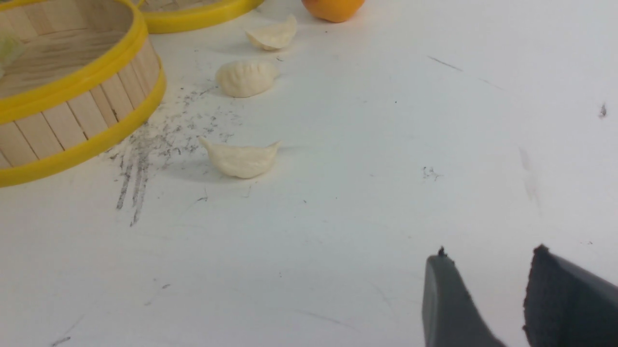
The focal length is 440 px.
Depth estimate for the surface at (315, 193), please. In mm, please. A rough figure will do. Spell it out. three hundred one millimetres
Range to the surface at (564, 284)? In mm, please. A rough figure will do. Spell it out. ninety-seven millimetres
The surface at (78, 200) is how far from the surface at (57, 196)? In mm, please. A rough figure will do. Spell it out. twenty-one millimetres
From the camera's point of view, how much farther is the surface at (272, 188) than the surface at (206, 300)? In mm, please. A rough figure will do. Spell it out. sixty millimetres
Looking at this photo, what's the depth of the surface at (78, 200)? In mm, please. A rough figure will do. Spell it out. three hundred twenty-five millimetres
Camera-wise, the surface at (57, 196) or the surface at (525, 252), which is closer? the surface at (525, 252)
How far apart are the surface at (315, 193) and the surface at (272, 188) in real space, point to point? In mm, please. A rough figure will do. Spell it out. thirty-two millimetres
